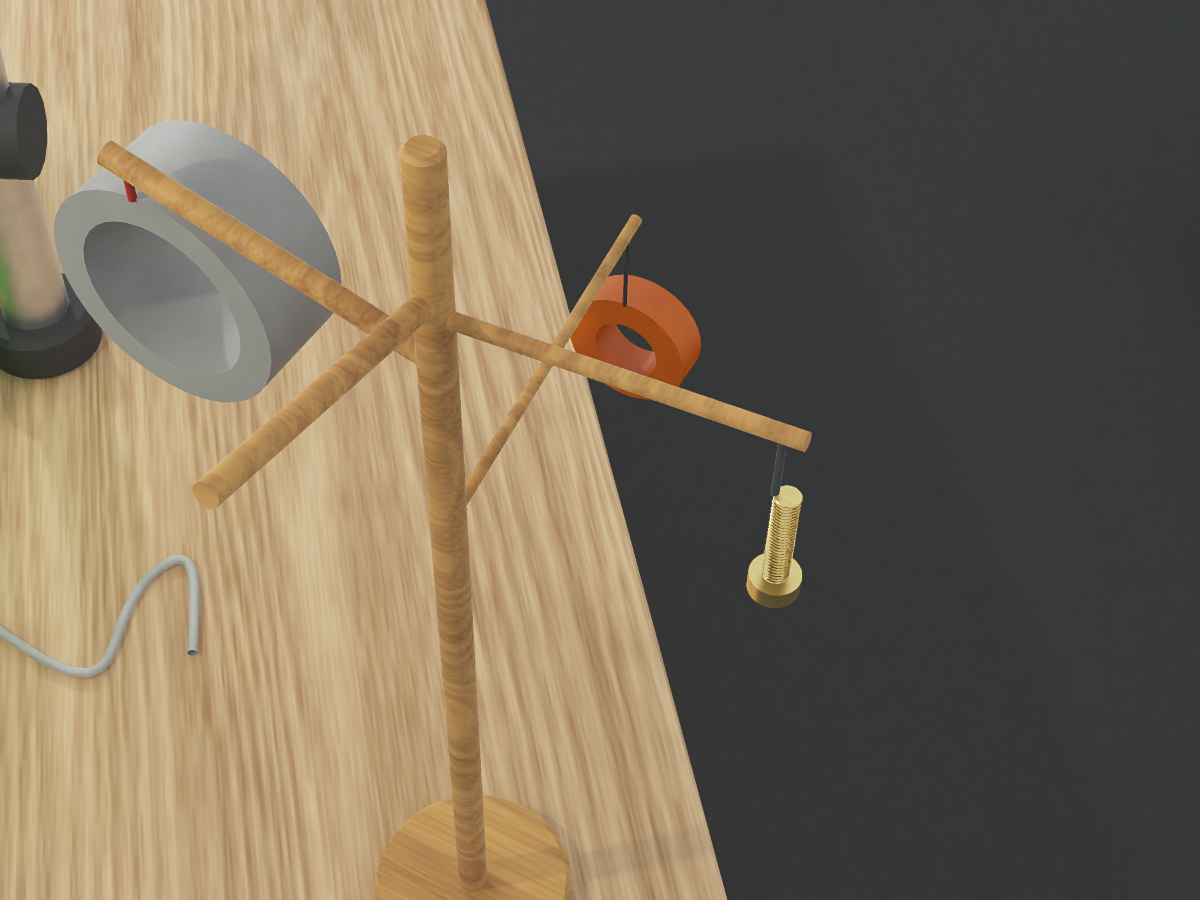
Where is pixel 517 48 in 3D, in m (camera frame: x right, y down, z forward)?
(-0.126, -0.615, 2.677)

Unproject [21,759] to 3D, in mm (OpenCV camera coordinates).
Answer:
(-327, 175, 987)

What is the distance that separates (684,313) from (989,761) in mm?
1211

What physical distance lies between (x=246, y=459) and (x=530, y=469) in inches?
24.26

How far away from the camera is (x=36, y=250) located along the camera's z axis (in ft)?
3.66

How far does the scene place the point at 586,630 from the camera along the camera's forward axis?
1053 mm

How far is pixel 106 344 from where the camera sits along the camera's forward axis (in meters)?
1.20

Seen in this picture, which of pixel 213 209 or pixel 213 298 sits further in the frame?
pixel 213 298

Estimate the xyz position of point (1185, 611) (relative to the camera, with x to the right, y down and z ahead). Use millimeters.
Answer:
(675, 186, 2014)

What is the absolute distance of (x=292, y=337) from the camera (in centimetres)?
68.7

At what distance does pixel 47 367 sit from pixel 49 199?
7.39 inches

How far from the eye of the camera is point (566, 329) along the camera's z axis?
28.88 inches

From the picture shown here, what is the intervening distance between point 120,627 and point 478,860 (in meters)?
0.28

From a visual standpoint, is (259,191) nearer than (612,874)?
Yes

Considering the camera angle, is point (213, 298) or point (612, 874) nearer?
point (213, 298)

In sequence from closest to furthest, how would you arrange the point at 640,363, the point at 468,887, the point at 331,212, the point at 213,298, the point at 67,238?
the point at 67,238 → the point at 213,298 → the point at 640,363 → the point at 468,887 → the point at 331,212

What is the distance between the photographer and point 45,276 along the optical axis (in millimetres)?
1133

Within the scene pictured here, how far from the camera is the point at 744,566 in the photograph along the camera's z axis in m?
2.04

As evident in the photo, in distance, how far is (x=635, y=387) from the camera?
57.7 cm

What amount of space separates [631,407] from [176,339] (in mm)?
1489

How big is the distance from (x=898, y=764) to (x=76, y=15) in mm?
1112

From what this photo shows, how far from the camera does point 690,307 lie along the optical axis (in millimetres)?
2319

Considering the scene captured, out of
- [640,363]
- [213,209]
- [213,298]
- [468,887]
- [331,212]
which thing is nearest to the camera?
[213,209]
